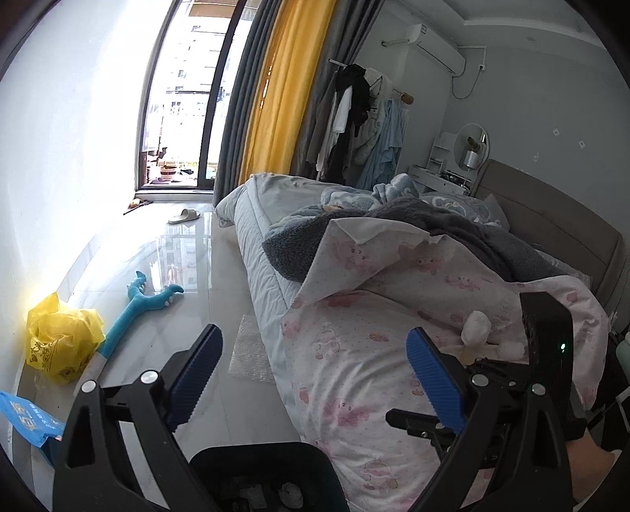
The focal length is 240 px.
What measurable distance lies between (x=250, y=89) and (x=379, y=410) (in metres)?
1.89

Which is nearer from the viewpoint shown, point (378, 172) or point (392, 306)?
point (392, 306)

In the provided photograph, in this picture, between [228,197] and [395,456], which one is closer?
[395,456]

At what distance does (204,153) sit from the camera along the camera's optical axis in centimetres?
181.4

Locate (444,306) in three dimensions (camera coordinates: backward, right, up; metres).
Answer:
(-0.383, 0.234, -0.080)

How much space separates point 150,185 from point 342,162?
67.85 inches

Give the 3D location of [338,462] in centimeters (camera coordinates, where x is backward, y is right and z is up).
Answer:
(-25.5, 3.5, -28.5)

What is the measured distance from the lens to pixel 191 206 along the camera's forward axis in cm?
174.4

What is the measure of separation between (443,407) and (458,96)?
3.17m

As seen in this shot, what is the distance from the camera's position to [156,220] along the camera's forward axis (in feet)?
4.65

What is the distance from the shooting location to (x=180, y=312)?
82.4 centimetres

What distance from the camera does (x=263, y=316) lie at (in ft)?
1.87

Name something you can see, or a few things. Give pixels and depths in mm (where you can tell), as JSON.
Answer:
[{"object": "pink patterned quilt", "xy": [374, 355], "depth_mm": 305}, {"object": "bed", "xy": [260, 236]}, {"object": "glossy tiled floor", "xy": [189, 276], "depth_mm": 1027}]

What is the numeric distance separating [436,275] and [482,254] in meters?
0.18

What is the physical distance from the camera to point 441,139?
224.2 cm

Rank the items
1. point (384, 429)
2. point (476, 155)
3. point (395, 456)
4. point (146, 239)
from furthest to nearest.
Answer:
point (476, 155), point (146, 239), point (384, 429), point (395, 456)

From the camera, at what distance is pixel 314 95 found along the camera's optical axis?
1.59 metres
